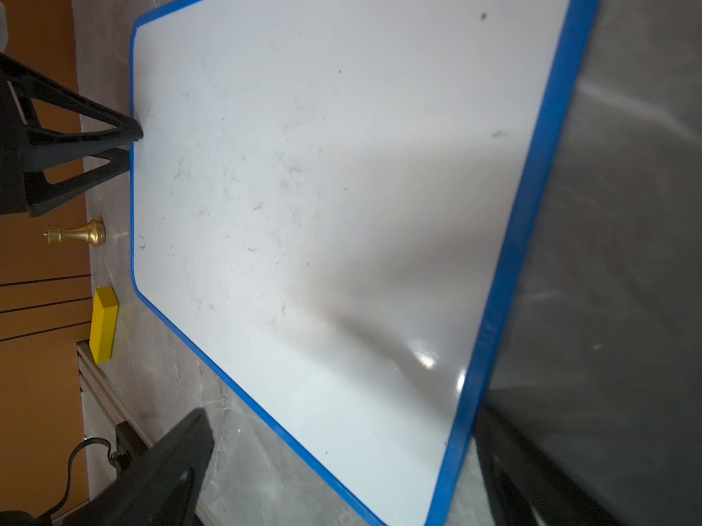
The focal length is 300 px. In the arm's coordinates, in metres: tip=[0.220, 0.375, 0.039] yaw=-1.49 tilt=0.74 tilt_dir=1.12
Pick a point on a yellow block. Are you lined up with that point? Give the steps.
Yellow block: at (105, 305)
Going straight down, the gripper lands at: (394, 385)
Gap right in the picture ≈ -0.344 m
Gap up in the picture ≈ -0.024 m (as if seen from straight overhead; perspective puts the point's pixel above the landing spot)
Picture right, in the arm's axes = (cos(yaw), sin(yaw)) = (cos(-1.49), sin(-1.49)) = (0.081, -0.997)
Picture up, in the arm's axes = (-sin(yaw), cos(yaw)) = (0.997, 0.081)
Move = gap right × picture right + gap up × picture up = -0.344 × (0.081, -0.997) + (-0.024) × (0.997, 0.081) = (-0.052, 0.341) m
Goal = tip + move = (0.220, 0.375) + (-0.052, 0.341) = (0.168, 0.716) m
Length of the move = √((-0.052)² + 0.341²) = 0.345 m
Lined up (within 0.02 m)? 0.345 ≥ 0.02, so no
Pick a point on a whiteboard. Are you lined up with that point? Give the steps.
Whiteboard: at (353, 128)
Going straight down, the gripper lands at: (394, 385)
Gap right in the picture ≈ -0.019 m
Gap up in the picture ≈ 0.096 m
Picture right, in the arm's axes = (cos(yaw), sin(yaw)) = (cos(-1.49), sin(-1.49)) = (0.081, -0.997)
Picture up, in the arm's axes = (-sin(yaw), cos(yaw)) = (0.997, 0.081)
Move = gap right × picture right + gap up × picture up = -0.019 × (0.081, -0.997) + 0.096 × (0.997, 0.081) = (0.094, 0.027) m
Goal = tip + move = (0.220, 0.375) + (0.094, 0.027) = (0.314, 0.402) m
Length of the move = √(0.094² + 0.027²) = 0.098 m
Lined up (within 0.02 m)? 0.098 ≥ 0.02, so no
